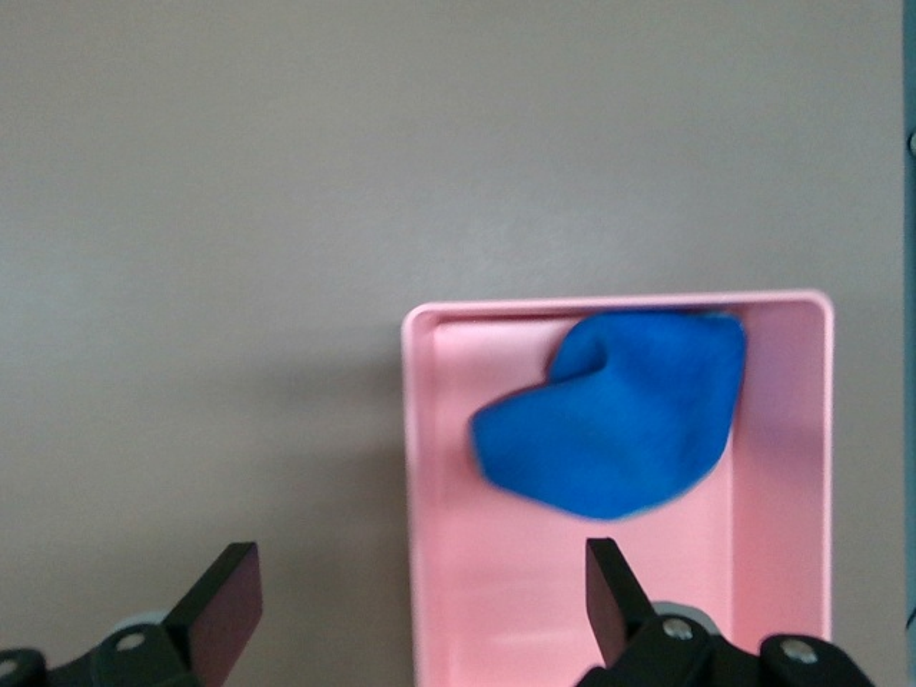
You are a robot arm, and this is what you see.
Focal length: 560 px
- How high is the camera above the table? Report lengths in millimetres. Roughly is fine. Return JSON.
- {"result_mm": 413}
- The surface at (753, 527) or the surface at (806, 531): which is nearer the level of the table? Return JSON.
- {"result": "surface at (753, 527)"}
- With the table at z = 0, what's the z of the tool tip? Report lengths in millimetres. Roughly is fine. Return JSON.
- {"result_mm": 253}
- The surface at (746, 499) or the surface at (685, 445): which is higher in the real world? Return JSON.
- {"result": "surface at (685, 445)"}
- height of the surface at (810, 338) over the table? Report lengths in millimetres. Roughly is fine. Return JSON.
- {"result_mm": 87}
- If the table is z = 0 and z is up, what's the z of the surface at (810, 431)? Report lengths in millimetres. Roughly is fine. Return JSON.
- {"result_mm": 85}
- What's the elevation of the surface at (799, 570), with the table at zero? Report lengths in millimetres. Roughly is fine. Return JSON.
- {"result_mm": 77}
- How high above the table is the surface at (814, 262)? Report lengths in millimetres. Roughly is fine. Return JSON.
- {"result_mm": 0}
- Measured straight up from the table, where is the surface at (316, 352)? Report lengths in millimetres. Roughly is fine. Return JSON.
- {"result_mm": 0}
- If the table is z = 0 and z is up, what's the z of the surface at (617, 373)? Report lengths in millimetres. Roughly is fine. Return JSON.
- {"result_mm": 68}
